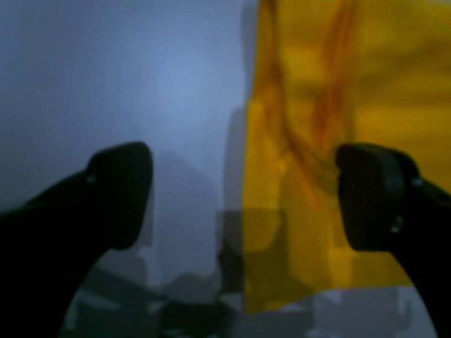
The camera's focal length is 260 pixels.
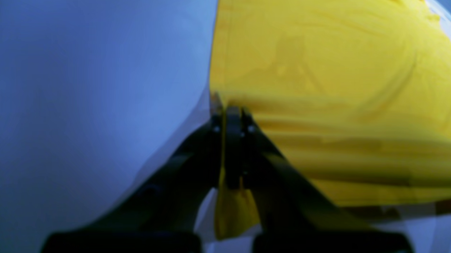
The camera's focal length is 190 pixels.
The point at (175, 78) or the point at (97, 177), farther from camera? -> The point at (175, 78).
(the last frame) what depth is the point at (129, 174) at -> Maybe 18.2 centimetres.
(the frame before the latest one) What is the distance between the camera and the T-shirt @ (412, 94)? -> Approximately 11.6 centimetres.
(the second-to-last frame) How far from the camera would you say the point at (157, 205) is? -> Depth: 13.0 centimetres.
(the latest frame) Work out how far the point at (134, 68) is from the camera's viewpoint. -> It's 22.3 centimetres away.
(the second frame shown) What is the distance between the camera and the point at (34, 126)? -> It's roughly 17.8 centimetres from the lens.
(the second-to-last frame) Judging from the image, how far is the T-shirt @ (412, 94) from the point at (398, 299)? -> Around 11.0 centimetres, point to point.
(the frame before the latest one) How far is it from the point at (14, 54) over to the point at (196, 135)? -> It comes to 8.9 centimetres.
